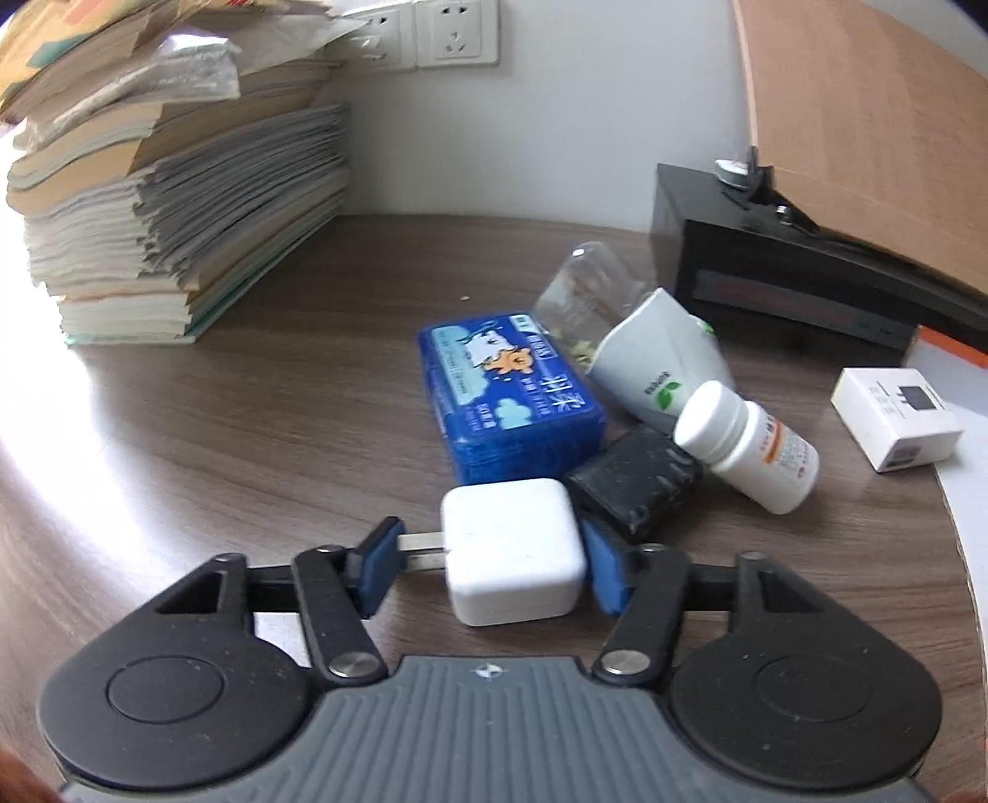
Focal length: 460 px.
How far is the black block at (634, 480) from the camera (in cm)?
16.8
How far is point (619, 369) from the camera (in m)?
0.187
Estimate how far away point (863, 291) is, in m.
0.237
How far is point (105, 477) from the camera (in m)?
0.188
